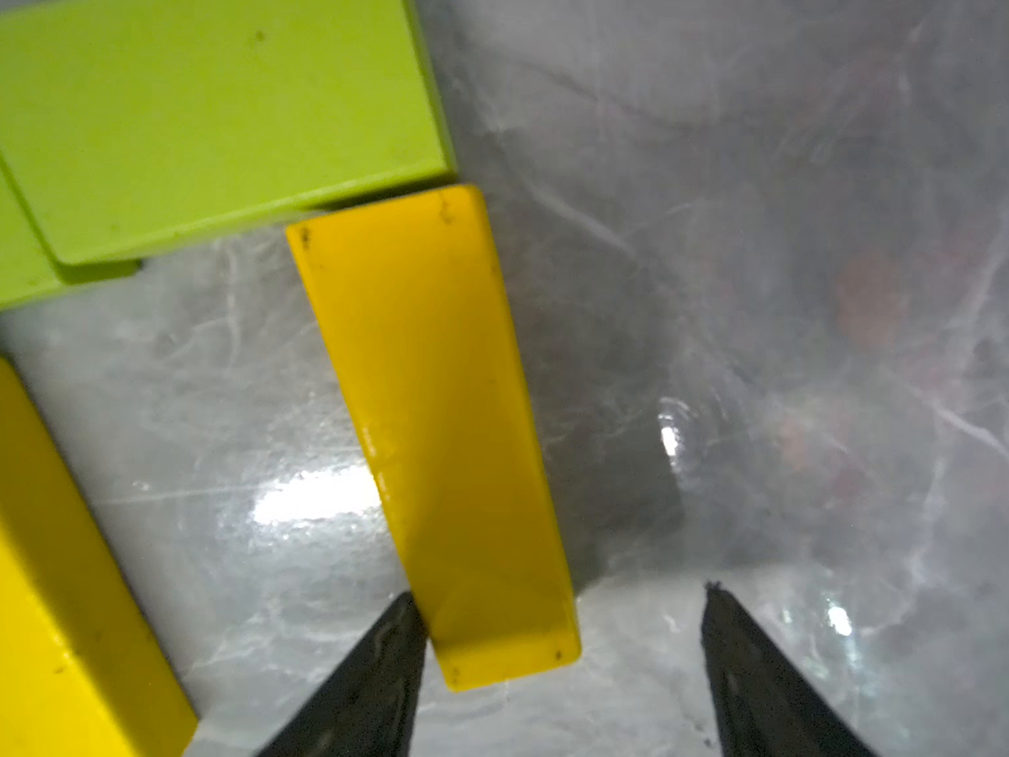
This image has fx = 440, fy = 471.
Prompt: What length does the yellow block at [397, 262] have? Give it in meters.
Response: 0.089 metres.

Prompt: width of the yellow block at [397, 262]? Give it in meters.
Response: 0.029 metres.

